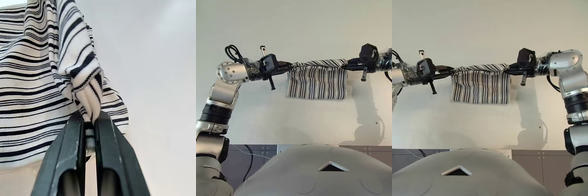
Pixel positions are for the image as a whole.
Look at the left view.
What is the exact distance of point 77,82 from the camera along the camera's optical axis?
0.215 feet

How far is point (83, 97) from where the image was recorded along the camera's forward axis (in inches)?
2.71

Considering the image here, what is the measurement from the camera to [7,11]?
191 mm

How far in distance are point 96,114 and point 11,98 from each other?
0.091 meters

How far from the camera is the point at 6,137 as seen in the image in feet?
0.309

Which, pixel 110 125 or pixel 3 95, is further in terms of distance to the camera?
pixel 3 95

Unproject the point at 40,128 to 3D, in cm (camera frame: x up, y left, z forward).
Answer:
(-2.7, 4.9, 10.4)

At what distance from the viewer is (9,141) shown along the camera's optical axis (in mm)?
94

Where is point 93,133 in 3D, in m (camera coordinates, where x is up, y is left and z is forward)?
(-0.021, 0.003, 0.072)

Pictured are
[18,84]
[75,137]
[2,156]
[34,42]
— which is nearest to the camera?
[75,137]

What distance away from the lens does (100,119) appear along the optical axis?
70 mm

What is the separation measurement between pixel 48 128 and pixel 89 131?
0.168ft

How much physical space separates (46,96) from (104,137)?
0.084 m

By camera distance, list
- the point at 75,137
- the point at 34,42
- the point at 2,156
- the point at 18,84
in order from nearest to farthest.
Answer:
the point at 75,137
the point at 2,156
the point at 18,84
the point at 34,42

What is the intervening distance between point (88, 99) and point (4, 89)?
3.95 inches

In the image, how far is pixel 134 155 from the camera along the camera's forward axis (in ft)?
0.191

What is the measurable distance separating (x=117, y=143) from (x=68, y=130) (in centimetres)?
2.7

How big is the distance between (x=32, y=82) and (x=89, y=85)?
0.092 meters

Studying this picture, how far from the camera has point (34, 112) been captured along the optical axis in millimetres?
111

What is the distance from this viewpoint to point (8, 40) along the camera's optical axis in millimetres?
170

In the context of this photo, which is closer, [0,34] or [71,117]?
[71,117]

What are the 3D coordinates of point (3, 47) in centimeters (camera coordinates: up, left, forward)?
(6.7, 12.5, 16.1)
